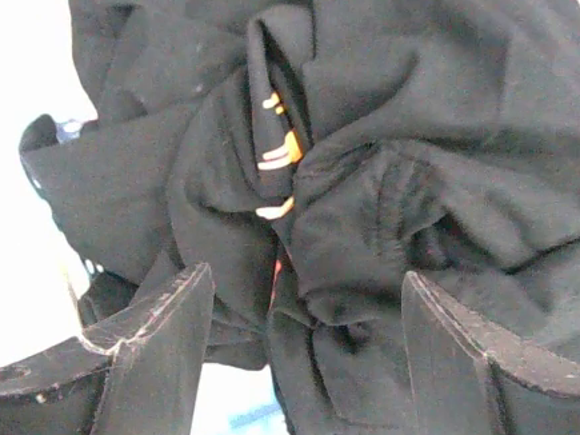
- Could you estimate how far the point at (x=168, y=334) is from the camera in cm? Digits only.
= 11
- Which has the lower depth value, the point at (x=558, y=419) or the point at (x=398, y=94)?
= point at (x=558, y=419)
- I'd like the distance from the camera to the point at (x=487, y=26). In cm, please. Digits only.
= 16
